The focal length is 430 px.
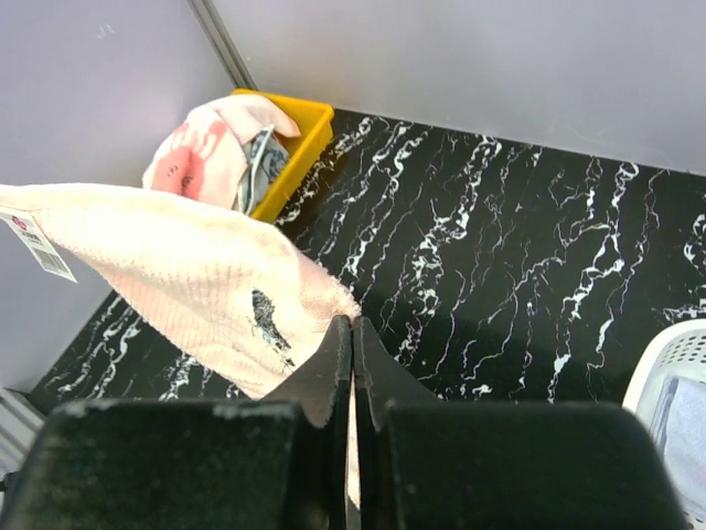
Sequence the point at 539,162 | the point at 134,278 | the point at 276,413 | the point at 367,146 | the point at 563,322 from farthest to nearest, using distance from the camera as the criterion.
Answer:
the point at 367,146 > the point at 539,162 > the point at 563,322 > the point at 134,278 > the point at 276,413

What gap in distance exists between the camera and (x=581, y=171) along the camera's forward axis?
66.4cm

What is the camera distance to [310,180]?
0.789m

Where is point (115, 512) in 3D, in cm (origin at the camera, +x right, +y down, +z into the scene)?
(-1.7, 1.7, 2.9)

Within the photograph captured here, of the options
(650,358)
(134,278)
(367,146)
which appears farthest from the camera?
(367,146)

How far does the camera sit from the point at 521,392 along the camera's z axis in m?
0.528

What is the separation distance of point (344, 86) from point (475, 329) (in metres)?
0.518

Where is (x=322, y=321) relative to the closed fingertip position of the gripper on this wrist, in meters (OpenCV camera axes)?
(-0.011, 0.000, 0.009)

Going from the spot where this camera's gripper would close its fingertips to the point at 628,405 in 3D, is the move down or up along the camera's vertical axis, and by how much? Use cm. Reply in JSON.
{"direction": "down", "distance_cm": 11.3}

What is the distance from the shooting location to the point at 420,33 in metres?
0.640

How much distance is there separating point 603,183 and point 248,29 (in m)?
0.677

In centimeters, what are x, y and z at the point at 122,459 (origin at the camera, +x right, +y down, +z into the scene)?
(-1.7, 1.4, 3.1)

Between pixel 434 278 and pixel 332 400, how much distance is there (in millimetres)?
567

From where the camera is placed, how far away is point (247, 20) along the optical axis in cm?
78.4

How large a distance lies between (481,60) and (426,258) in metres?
0.303

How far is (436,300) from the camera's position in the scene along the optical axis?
24.15 inches

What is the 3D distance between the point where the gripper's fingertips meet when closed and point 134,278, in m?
0.102

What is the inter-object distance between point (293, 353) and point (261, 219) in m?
0.572

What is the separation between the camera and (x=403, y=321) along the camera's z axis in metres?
0.609

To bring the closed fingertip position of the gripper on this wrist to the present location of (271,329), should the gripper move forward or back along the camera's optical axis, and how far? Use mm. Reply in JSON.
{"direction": "forward", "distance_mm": 25}

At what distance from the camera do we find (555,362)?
1.755ft

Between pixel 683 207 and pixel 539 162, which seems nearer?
pixel 683 207

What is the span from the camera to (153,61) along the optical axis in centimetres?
75.4

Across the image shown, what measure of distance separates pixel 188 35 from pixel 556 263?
29.67 inches

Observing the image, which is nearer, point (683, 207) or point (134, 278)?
point (134, 278)

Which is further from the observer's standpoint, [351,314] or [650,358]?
[650,358]

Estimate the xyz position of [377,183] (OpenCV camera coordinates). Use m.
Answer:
(0.035, -0.148, 0.747)
